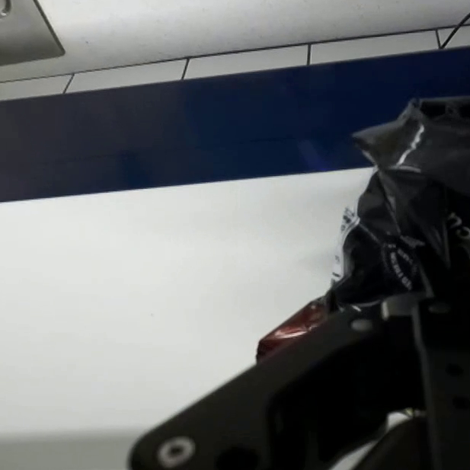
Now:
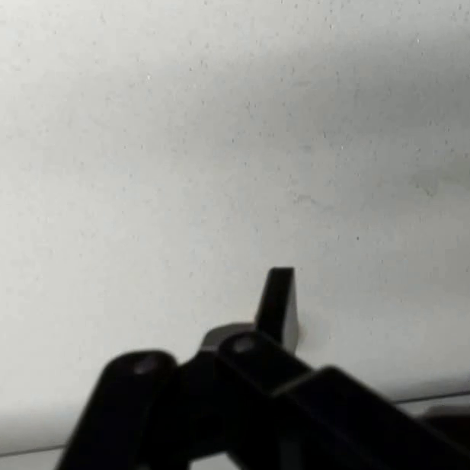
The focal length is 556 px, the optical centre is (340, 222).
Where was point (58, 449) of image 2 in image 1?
[148, 64]
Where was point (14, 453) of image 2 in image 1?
[115, 68]
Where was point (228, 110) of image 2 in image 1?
out of view
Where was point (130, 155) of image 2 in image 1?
out of view
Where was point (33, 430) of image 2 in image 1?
[128, 44]
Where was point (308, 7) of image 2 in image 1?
out of view
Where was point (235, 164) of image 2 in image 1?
out of view
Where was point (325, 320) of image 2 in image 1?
out of view
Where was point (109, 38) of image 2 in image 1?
out of view
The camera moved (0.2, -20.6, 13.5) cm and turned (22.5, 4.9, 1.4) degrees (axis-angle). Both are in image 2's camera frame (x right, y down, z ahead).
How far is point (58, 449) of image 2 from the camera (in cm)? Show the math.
In image 1: (148, 64)
Lens distortion: small
Corrected for the turn = (148, 64) rotated by (-22.5, -4.9, -1.4) degrees = (98, 291)
Shift in y = 291 - 449 = -158 px
Pixels from centre = 291 - 222 = 69 px
Depth = (focal length × move down - pixels from centre × move ahead) / shift = (556 × (-20.6) - 69 × 13.5) / (-158) = (-11453.6 - 931.5) / (-158) = -12385.1 / (-158) = 78.4 cm
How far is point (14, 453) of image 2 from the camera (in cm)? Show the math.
In image 1: (115, 68)
Lens distortion: small
Corrected for the turn = (115, 68) rotated by (-22.5, -4.9, -1.4) degrees = (63, 295)
Shift in y = 295 - 453 = -158 px
Pixels from centre = 295 - 222 = 73 px
Depth = (focal length × move down - pixels from centre × move ahead) / shift = (556 × (-20.6) - 73 × 13.5) / (-158) = (-11453.6 - 985.5) / (-158) = -12439.1 / (-158) = 78.7 cm
